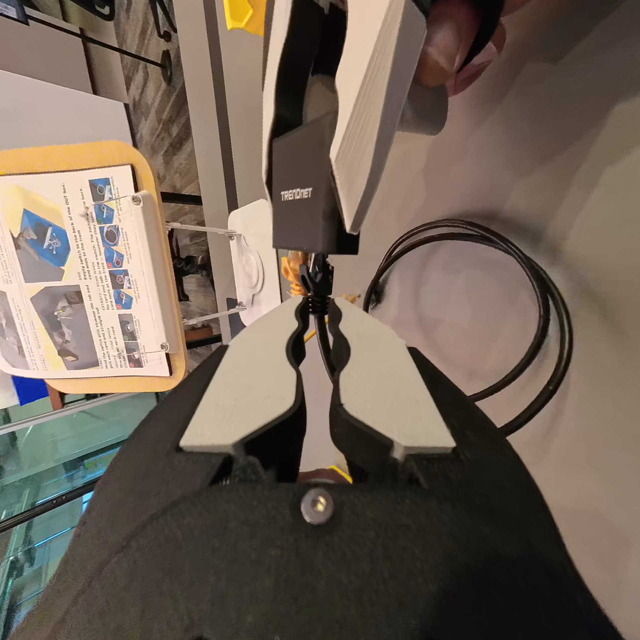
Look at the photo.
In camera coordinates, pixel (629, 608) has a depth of 7 in.
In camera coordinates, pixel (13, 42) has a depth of 142 in.
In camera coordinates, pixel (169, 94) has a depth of 100 in.
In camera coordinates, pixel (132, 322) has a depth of 15 in.
